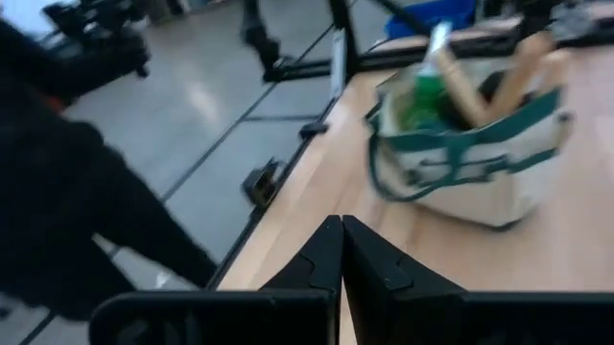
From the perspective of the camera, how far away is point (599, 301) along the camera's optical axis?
34 mm

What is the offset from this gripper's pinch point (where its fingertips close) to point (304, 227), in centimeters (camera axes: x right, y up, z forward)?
(-1.7, -5.5, 33.3)

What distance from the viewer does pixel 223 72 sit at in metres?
4.197

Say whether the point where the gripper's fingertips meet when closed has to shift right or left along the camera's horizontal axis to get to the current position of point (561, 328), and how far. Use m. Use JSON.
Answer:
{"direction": "right", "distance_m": 0.018}

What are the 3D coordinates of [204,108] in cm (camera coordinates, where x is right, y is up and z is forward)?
(-115.0, 74.6, 342.0)

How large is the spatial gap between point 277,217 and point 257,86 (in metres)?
3.169

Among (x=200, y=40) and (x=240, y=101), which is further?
(x=200, y=40)

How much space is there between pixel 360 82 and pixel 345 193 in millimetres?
357

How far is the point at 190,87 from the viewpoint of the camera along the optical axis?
408.2 centimetres

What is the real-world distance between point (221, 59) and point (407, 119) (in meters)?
4.824

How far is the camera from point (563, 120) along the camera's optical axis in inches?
10.33

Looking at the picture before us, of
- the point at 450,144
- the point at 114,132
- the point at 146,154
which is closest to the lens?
the point at 450,144

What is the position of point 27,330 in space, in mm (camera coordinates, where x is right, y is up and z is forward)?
(-1637, -894, 1790)

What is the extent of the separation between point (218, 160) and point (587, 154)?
236.2cm

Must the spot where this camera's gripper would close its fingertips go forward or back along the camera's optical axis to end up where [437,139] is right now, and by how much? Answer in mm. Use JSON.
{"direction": "forward", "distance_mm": 159}

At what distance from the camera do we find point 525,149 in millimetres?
265

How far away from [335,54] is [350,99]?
124 mm

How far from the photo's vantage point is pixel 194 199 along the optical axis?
85.34 inches

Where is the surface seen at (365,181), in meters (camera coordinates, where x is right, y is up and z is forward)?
(0.085, -0.008, 0.472)

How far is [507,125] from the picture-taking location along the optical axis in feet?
0.838

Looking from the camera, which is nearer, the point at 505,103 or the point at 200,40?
the point at 505,103

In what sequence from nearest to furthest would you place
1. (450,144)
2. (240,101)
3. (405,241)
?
(450,144) → (405,241) → (240,101)

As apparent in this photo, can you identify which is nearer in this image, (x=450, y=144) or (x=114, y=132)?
(x=450, y=144)

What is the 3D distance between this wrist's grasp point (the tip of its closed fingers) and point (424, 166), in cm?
20.7

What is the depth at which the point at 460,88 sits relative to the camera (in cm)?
28.9

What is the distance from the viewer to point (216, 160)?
8.156 ft

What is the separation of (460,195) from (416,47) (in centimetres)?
50.6
